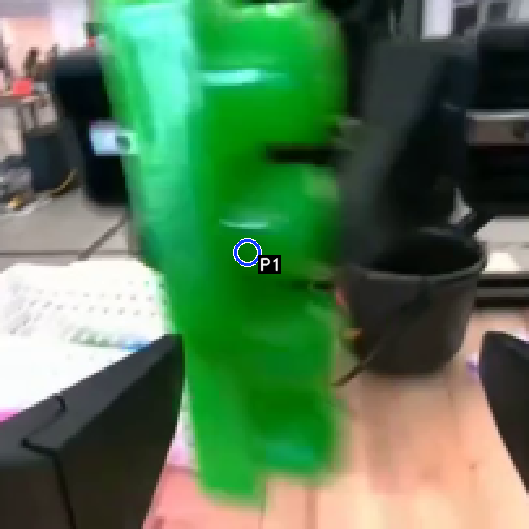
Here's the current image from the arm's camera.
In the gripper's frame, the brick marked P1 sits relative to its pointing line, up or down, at 0.024 m up.
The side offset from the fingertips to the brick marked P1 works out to 0.020 m left.
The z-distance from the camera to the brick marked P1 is 0.101 m.
